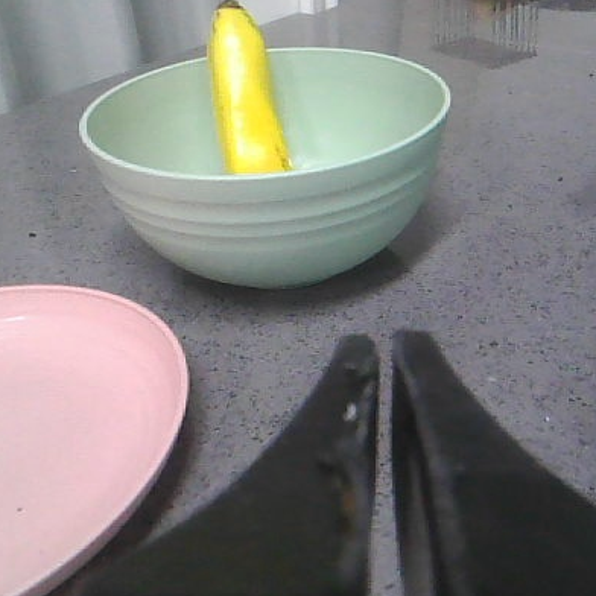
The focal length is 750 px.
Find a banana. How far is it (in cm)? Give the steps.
Pixel: (250, 126)
Endpoints: (213, 94), (271, 81)
Apparent size = sqrt((271 - 213)**2 + (94 - 81)**2) = 59 px
True size ~ 3.6 cm
Distance = focal length * true size / apparent size = 750 * 3.6 / 59 = 45.8 cm
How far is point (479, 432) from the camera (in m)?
0.083
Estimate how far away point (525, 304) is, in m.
0.392
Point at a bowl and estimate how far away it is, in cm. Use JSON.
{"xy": [361, 114], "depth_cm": 48.8}
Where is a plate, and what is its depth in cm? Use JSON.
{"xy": [40, 396], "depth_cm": 33.6}
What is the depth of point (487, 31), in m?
0.830
